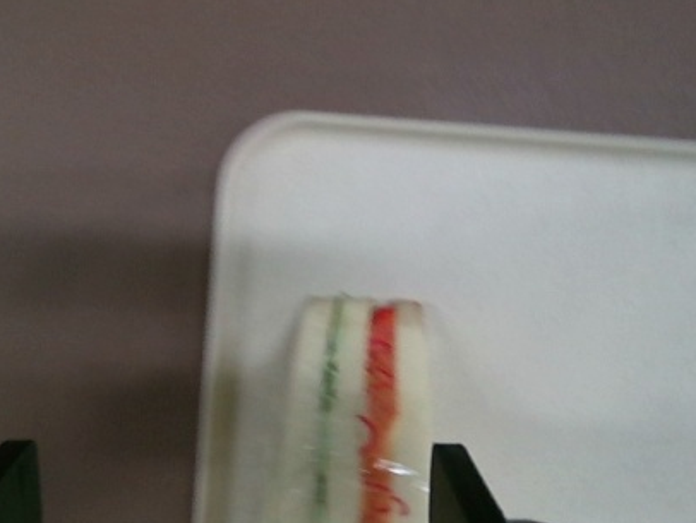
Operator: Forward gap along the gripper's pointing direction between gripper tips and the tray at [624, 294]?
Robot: About 11.2 cm.
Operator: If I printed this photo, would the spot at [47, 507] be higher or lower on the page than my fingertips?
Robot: Lower.
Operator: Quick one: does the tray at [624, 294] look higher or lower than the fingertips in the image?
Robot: Higher.
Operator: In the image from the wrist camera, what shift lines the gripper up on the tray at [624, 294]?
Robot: 15.1 cm right; 1.1 cm up.
